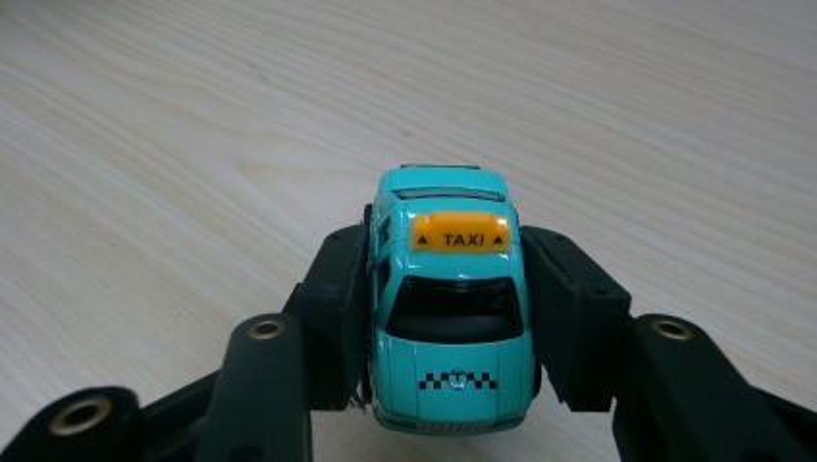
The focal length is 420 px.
### How much length does the turquoise toy taxi have (cm)?
It's about 5.4 cm long.

### I'd like the distance from the camera to the turquoise toy taxi. In cm, please.
That's 7.5 cm.

### Check whether the width of the turquoise toy taxi is under 1.5 cm. (Y/N)
N

